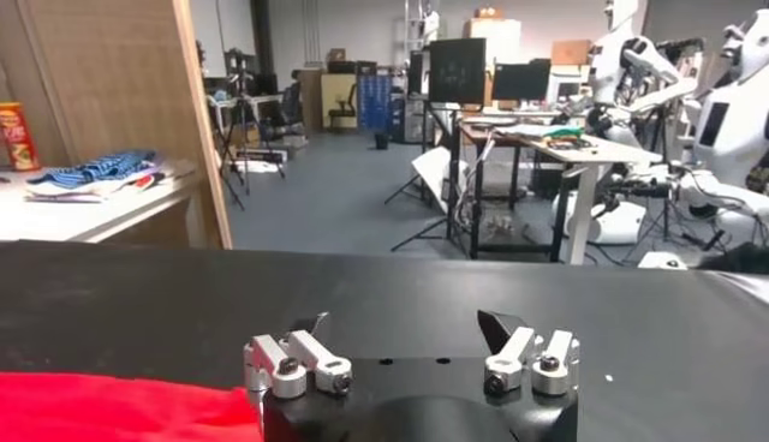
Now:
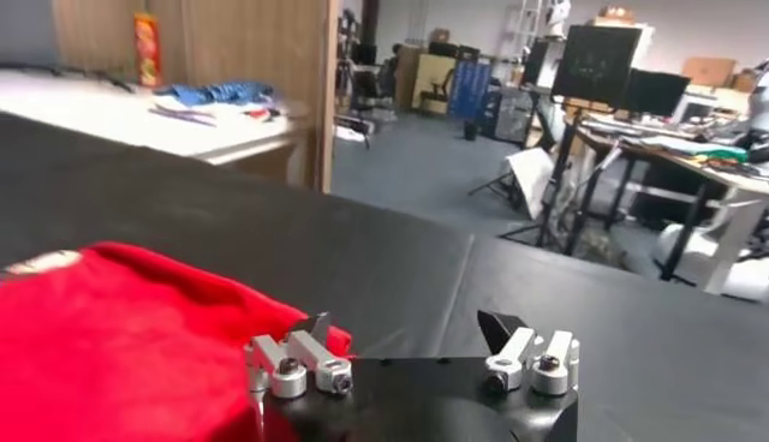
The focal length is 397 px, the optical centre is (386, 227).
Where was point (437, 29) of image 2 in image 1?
[333, 49]
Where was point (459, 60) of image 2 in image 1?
[359, 75]
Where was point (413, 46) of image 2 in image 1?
[313, 68]
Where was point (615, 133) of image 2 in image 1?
[491, 126]
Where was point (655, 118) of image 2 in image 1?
[531, 103]
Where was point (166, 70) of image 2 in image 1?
[41, 151]
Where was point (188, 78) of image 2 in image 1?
[68, 154]
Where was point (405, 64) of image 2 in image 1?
[308, 87]
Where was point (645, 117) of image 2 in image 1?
[523, 103]
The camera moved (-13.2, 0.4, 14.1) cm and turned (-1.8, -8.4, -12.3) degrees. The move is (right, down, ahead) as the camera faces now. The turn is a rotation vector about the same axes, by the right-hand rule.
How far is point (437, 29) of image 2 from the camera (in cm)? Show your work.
In image 1: (333, 49)
Lens distortion: small
With the camera's turn undone = (333, 49) rotated by (1.8, 8.4, 12.3) degrees = (432, 33)
Shift in x = 432 − 437 = -5 px, too small to triangulate
Depth ≈ 667.2 cm
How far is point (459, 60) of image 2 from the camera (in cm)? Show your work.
In image 1: (359, 75)
Lens distortion: small
With the camera's turn undone = (359, 75) rotated by (1.8, 8.4, 12.3) degrees = (452, 63)
Shift in x = 452 − 459 = -7 px, too small to triangulate
Depth ≈ 675.2 cm
